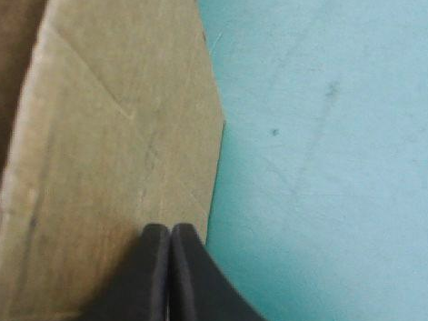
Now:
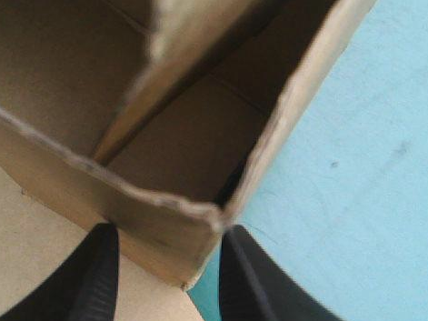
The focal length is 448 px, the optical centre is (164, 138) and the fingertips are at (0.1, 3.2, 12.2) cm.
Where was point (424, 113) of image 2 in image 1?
[340, 47]
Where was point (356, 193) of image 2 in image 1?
[306, 150]
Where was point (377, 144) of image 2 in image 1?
[307, 95]
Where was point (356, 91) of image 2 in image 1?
[270, 55]
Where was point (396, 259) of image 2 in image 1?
[367, 197]
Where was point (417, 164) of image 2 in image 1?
[352, 99]
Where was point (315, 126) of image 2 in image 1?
[245, 103]
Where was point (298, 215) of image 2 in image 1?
[260, 193]
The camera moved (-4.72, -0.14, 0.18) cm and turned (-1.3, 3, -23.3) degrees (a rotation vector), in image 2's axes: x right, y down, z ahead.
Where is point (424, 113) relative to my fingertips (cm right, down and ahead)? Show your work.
In image 1: (340, 47)
Lens distortion: small
With the camera's turn undone = (340, 47) rotated by (1.3, -3, 23.3) degrees = (338, 110)
Parallax in x = 338 − 424 = -86 px
Pixels from centre = 338 − 164 = 174 px
Depth = (focal length × move right − pixels from centre × move ahead) / parallax = (448 × (-4.72) − 174 × 0.18) / (-86) = (-2114.56 − 31.32) / (-86) = -2145.88 / (-86) = 25.0 cm
Right of the camera ≈ 14.4 cm
Down from the camera ≈ -1.4 cm
Offset = (right, down, depth) − fingertips = (14.4, -1.4, 25.0) − (0.1, 3.2, 12.2) = (14.3, -4.6, 12.8) cm
Would closing now pinch that exact spot? no
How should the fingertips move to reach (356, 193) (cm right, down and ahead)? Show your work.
In image 1: (306, 150)
Lens distortion: small
With the camera's turn undone = (306, 150) rotated by (1.3, -3, 23.3) degrees = (267, 190)
Parallax in x = 267 − 356 = -89 px
Pixels from centre = 267 − 164 = 103 px
Depth = (focal length × move right − pixels from centre × move ahead) / parallax = (448 × (-4.72) − 103 × 0.18) / (-89) = (-2114.56 − 18.54) / (-89) = -2133.1 / (-89) = 24.0 cm
Right of the camera = (x − centre x) × depth / focal length = (356 − 164) × 24.0 / 448 = 10.3 cm
Down from the camera = (y − centre y) × depth / focal length = (193 − 138) × 24.0 / 448 = 2.9 cm
Offset = (right, down, depth) − fingertips = (10.3, 2.9, 24.0) − (0.1, 3.2, 12.2) = (10.2, -0.3, 11.8) cm
Would closing now pinch that exact spot? no
